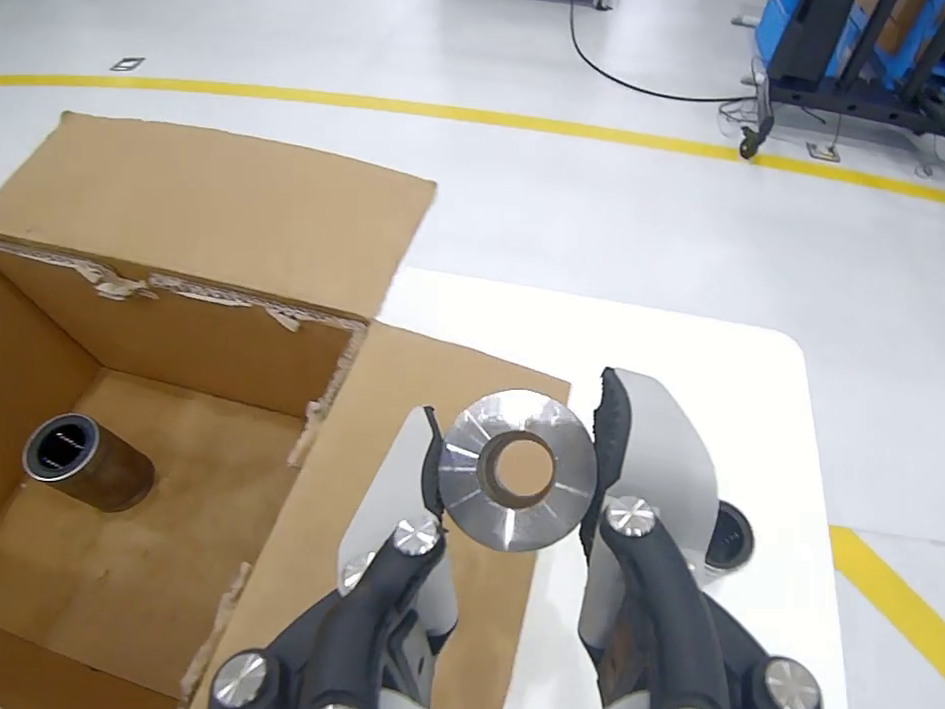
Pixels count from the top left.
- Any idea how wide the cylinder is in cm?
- I'd estimate 5.2 cm.
